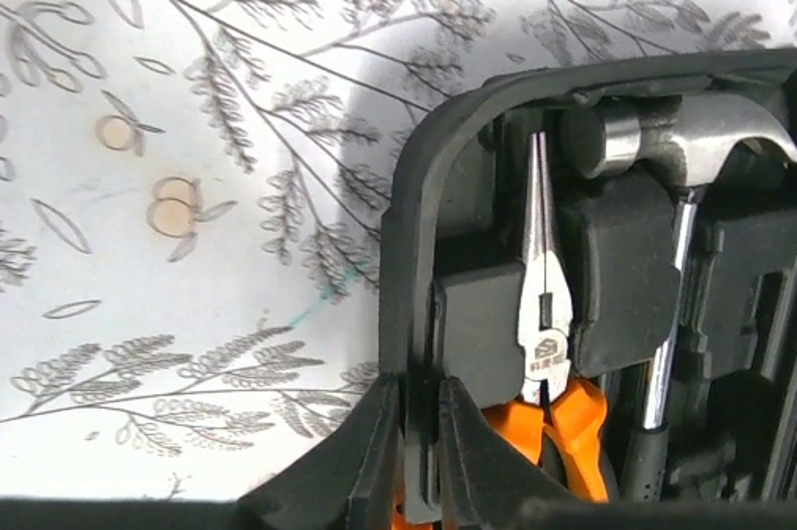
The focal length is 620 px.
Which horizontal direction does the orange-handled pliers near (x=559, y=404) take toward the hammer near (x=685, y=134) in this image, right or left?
Right.

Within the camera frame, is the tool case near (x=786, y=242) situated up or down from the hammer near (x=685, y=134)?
Down.

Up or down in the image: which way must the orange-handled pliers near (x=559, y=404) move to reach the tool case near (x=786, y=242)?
Up.

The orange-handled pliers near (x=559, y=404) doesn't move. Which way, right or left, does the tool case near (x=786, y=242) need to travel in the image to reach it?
Left.

